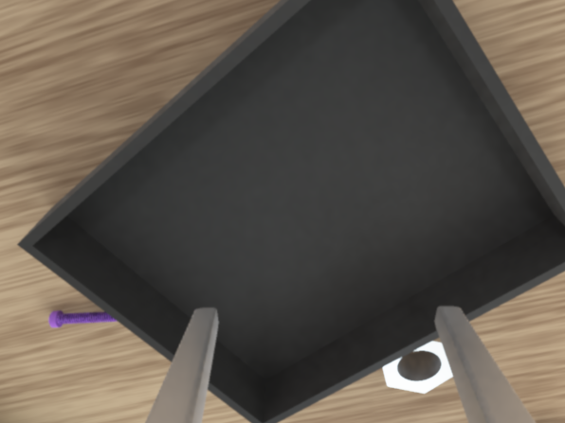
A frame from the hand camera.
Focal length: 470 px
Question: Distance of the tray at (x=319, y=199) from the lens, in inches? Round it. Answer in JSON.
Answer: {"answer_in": 9}

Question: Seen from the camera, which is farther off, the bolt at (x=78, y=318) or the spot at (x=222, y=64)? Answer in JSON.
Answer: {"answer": "bolt at (x=78, y=318)"}

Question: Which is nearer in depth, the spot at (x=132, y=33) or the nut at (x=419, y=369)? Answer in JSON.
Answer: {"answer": "spot at (x=132, y=33)"}

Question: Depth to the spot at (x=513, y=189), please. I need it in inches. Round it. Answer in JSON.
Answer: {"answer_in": 9}

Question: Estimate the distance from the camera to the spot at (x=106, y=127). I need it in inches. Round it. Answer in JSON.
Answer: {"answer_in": 8}

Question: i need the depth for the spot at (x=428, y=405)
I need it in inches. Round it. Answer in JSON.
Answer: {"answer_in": 12}

